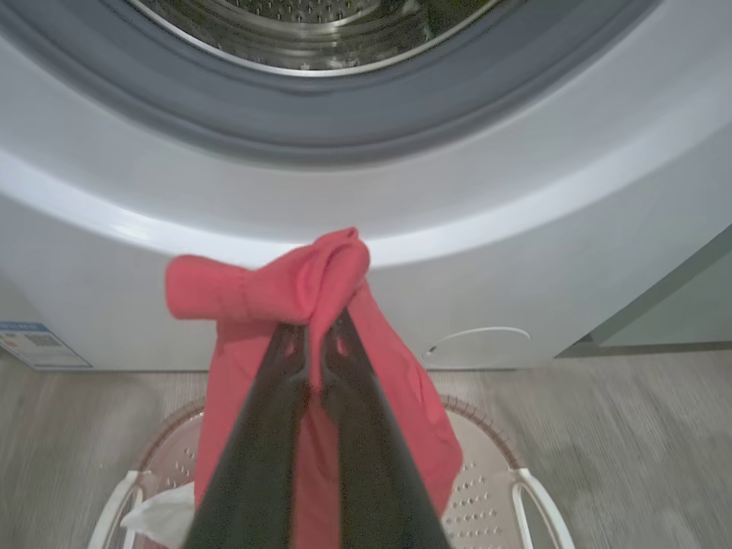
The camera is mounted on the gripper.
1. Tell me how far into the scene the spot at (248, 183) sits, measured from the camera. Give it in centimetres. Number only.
22.4
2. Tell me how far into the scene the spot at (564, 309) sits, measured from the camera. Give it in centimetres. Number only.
36.0
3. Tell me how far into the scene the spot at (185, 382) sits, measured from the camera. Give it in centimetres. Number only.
44.1
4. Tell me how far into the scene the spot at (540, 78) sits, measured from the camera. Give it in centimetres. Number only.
18.3
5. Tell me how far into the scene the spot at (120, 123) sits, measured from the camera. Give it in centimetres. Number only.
17.9
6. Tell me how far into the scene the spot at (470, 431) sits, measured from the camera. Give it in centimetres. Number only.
32.6
